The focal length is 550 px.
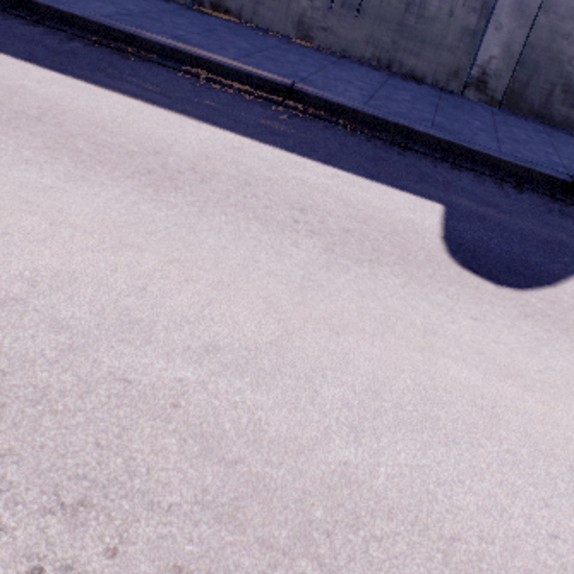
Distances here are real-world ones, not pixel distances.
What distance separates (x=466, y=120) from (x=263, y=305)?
25.6 feet

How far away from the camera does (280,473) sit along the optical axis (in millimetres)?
3149

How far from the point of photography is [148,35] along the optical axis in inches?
376

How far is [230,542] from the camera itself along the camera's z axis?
2797mm

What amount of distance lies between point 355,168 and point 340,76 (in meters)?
4.40

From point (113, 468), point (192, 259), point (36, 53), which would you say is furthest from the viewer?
point (36, 53)

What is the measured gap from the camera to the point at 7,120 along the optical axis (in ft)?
19.9

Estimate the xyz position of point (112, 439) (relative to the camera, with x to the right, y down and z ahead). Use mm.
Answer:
(-886, 774, 3139)

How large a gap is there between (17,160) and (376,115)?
18.2 feet

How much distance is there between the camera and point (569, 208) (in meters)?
8.08

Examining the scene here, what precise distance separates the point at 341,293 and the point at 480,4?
33.3 ft

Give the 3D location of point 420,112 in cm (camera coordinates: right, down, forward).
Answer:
(255, -334, 988)

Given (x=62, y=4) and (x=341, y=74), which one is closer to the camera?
(x=62, y=4)

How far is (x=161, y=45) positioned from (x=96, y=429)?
317 inches

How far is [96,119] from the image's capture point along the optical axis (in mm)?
6662

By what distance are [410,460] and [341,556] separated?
30.7 inches

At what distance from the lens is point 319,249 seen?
17.3 feet

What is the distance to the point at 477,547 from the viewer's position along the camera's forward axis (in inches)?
118

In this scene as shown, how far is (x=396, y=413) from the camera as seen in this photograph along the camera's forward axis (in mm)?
3683

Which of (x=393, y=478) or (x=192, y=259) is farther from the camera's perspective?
(x=192, y=259)

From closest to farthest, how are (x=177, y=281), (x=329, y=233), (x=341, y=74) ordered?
(x=177, y=281) → (x=329, y=233) → (x=341, y=74)

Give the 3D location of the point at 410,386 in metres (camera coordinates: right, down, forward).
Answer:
(0.90, 0.69, 3.93)
